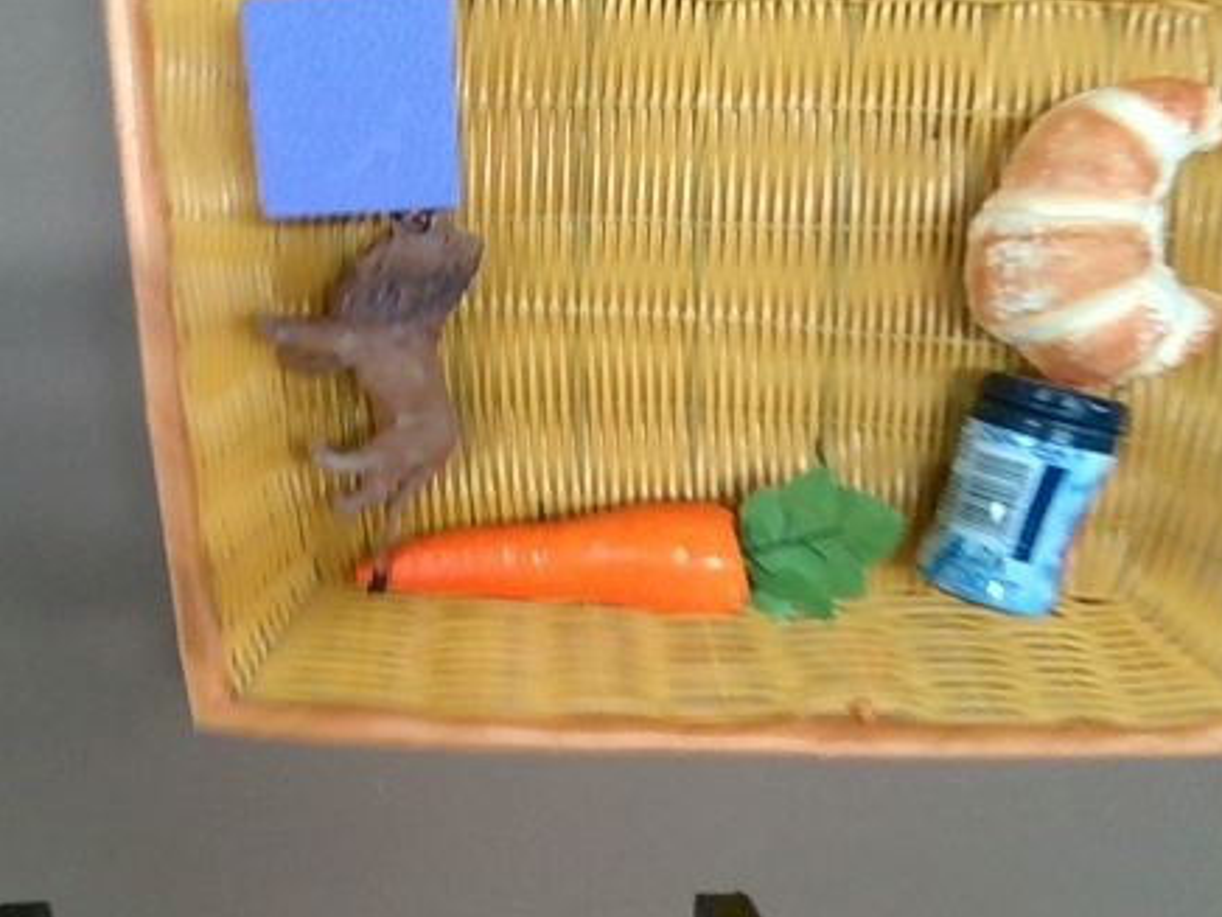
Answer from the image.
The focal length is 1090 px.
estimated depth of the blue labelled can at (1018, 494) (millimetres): 364
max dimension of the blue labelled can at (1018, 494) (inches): 3.0
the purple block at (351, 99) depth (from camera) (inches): 12.2
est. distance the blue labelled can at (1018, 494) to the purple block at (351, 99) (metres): 0.253
